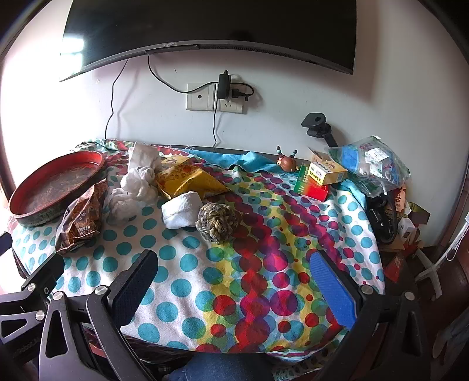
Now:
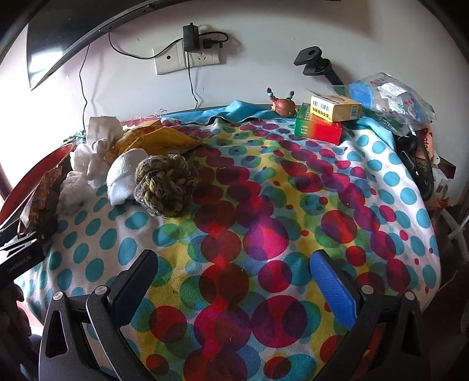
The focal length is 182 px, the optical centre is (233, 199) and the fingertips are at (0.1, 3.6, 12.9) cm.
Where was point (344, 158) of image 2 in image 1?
[325, 214]
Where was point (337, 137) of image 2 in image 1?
[323, 196]
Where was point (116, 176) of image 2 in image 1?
[179, 209]
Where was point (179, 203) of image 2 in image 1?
[227, 236]
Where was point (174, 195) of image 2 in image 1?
[228, 232]
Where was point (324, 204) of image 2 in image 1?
[308, 244]
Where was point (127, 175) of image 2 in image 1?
[188, 211]
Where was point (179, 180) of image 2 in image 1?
[230, 222]
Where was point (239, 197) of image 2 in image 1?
[259, 235]
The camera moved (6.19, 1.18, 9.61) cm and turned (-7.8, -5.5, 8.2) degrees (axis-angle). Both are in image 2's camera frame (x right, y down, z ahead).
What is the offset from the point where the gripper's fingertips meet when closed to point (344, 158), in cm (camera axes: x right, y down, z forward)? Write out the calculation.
Match in image 1: (325, 214)
Lens distortion: too large to triangulate
Depth by eye ≈ 20.0 cm
Right of the camera ≈ 14.4 cm
Down from the camera ≈ -5.2 cm
From the fingertips = (right, down, depth) - fingertips = (14.4, -5.2, 20.0) - (0.1, 3.6, 12.9) = (14.3, -8.8, 7.1) cm
If I closed now, would that point be between the fingertips? no
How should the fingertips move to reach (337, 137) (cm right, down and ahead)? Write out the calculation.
Match in image 1: (323, 196)
Lens distortion: too large to triangulate
Depth by eye ≈ 22.2 cm
Right of the camera ≈ 15.2 cm
Down from the camera ≈ -9.0 cm
From the fingertips = (right, down, depth) - fingertips = (15.2, -9.0, 22.2) - (0.1, 3.6, 12.9) = (15.1, -12.6, 9.3) cm
If I closed now, would that point be between the fingertips? no
